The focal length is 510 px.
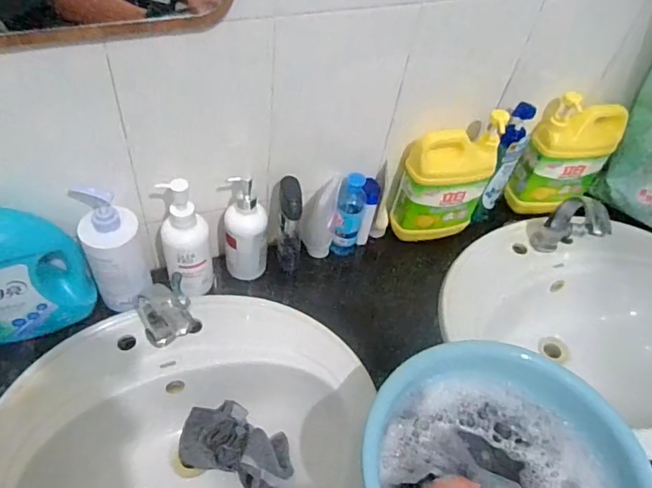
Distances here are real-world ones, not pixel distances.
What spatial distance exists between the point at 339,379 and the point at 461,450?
0.650 ft

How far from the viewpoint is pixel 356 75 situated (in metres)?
0.746

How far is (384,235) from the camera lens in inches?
38.63

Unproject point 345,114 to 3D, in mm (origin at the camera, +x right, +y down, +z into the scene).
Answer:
(27, -191, 786)

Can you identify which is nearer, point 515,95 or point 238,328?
point 238,328

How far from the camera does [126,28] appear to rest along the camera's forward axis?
568 mm

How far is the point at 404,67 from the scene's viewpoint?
76.5 cm

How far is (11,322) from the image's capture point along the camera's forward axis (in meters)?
0.704

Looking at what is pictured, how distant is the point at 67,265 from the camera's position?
0.733 m

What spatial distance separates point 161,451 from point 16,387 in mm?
235

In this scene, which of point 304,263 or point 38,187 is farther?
point 304,263

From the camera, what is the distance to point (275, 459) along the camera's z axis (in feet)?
2.454

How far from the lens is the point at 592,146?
943 mm

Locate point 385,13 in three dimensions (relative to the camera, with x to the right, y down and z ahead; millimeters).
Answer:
(73, -296, 693)

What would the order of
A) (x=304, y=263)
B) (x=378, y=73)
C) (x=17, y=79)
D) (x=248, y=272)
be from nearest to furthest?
(x=17, y=79) → (x=378, y=73) → (x=248, y=272) → (x=304, y=263)

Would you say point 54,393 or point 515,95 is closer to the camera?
point 54,393

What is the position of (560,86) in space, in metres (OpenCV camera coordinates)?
(0.391, -0.262, 0.915)

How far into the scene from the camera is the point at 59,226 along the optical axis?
71.3cm

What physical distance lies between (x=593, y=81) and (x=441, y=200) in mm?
340

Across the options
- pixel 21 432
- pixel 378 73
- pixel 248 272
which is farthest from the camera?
pixel 248 272

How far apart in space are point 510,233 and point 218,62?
62.1 centimetres

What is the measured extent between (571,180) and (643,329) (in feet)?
0.986

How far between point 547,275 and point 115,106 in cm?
77.4
